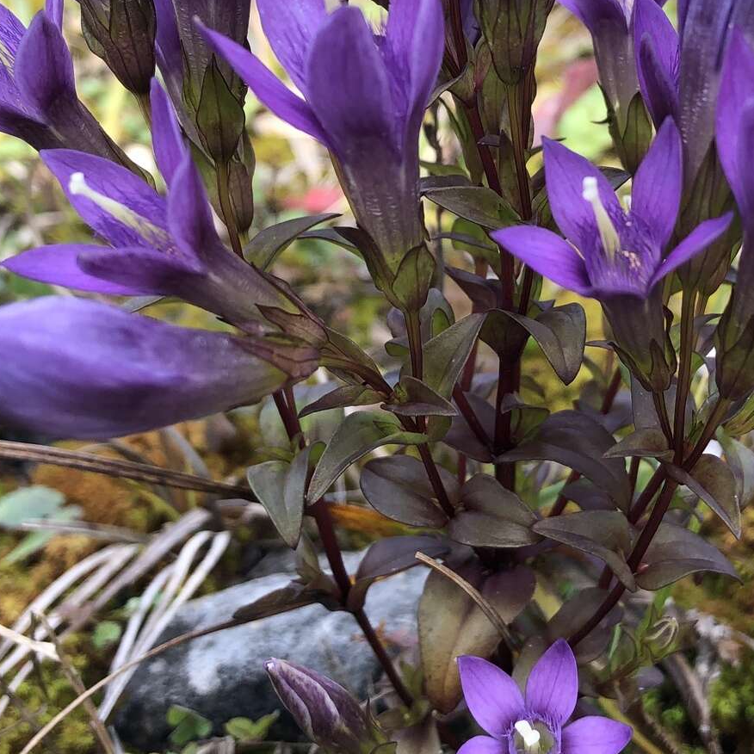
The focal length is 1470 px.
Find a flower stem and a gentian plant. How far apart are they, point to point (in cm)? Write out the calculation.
Flower stem: at (336, 555), depth: about 20.0 cm
Gentian plant: at (458, 177), depth: about 18.2 cm
Gap in the image plane: about 5.3 cm
Depth gap = 20.0 - 18.2 = 1.8 cm
Distance = sqrt(gap in the image plane^2 + depth gap^2) = sqrt(5.3^2 + 1.8^2) = 5.6 cm
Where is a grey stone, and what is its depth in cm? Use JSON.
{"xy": [252, 645], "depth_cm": 23.8}
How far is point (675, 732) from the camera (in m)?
0.23
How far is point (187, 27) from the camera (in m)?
0.18
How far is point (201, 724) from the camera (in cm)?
23.3
